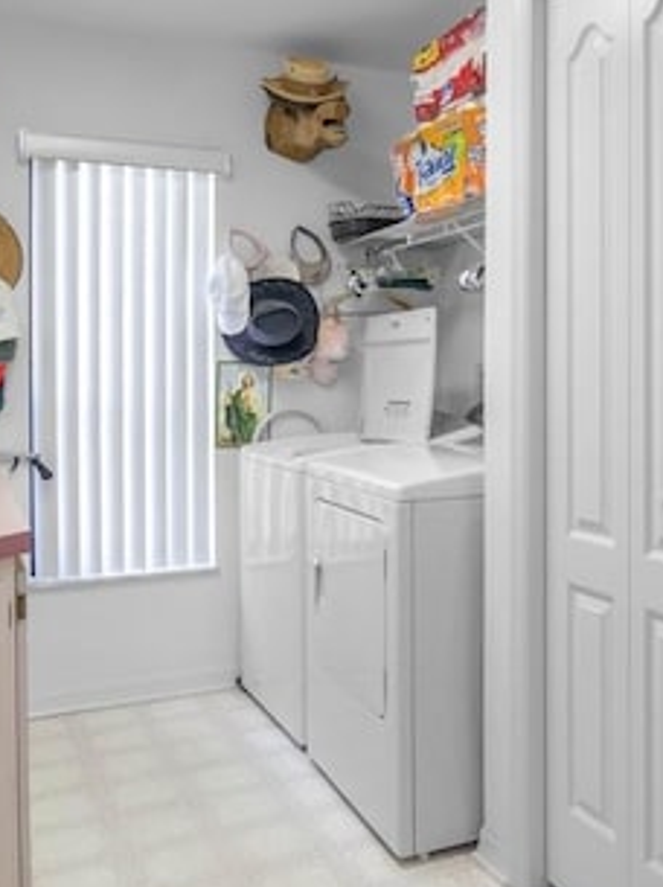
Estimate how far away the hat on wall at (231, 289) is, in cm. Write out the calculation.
Edge pixels: (229, 251), (228, 336)
Actual size ≈ 33.1 cm
Size in the image = √((229 − 228)² + (336 − 251)²) = 85 px
Focal length ≈ 970 px
Distance = focal length × actual size ÷ size in the image = 970 × 33.1 ÷ 85 = 377.7 cm
